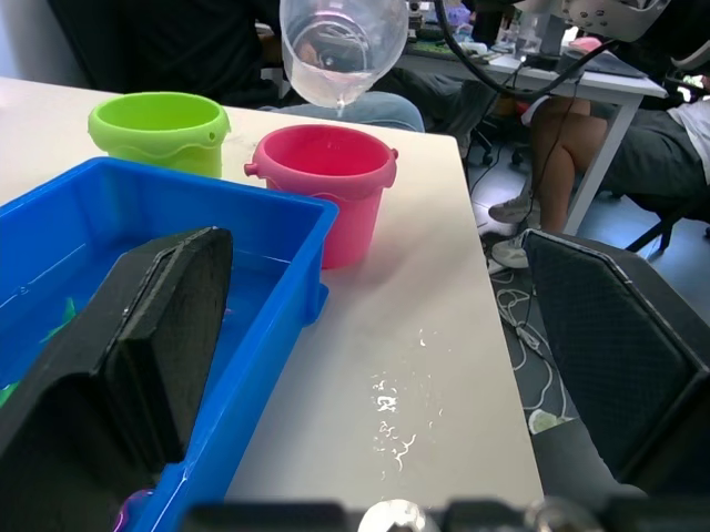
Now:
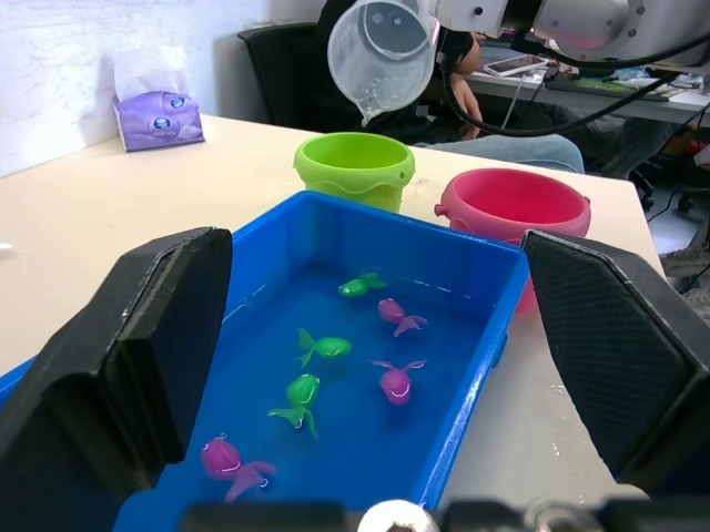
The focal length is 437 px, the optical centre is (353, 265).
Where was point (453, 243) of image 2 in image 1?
[260, 202]
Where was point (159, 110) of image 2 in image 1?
out of view
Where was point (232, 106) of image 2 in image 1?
[37, 68]
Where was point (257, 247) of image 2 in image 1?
[37, 224]
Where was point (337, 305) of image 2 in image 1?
hidden
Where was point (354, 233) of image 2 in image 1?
[159, 200]
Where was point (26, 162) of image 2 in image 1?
out of view
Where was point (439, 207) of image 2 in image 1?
[249, 167]
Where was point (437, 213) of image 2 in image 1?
[247, 173]
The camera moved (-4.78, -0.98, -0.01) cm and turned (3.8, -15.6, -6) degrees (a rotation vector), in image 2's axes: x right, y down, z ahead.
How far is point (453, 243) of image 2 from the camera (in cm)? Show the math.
Match in image 1: (260, 202)
Lens distortion: small
Without the rotation = (260, 202) rotated by (-3.8, 15.6, 6) degrees = (386, 229)
Shift in x = 386 - 453 = -67 px
Pixels from centre = 386 - 353 = 33 px
Depth = (focal length · move right - pixels from centre · move ahead) / shift = (437 · (-4.78) - 33 · (-0.01)) / (-67) = (-2088.86 - (-0.33)) / (-67) = -2088.53 / (-67) = 31.2 cm
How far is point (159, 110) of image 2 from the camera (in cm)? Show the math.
Match in image 1: out of view, so can't triangulate
Estimated depth ≈ 66.6 cm
